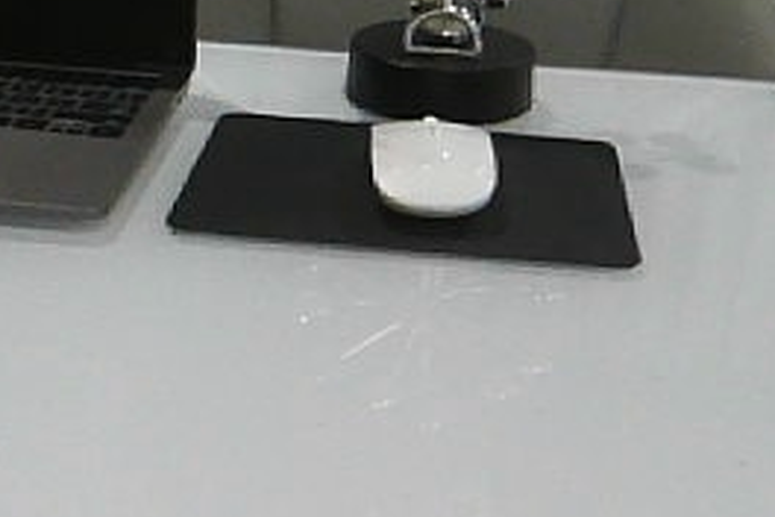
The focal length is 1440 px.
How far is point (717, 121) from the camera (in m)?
0.80
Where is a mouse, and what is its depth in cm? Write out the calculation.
Location: (433, 163)
Edge pixels: (371, 168), (497, 168)
Span in the image = 497 - 371 = 126 px
True span ≈ 5.8 cm
Distance = focal length · true span / span in the image = 1440 · 5.8 / 126 = 66.3 cm
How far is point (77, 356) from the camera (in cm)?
53.0
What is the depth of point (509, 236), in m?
0.64
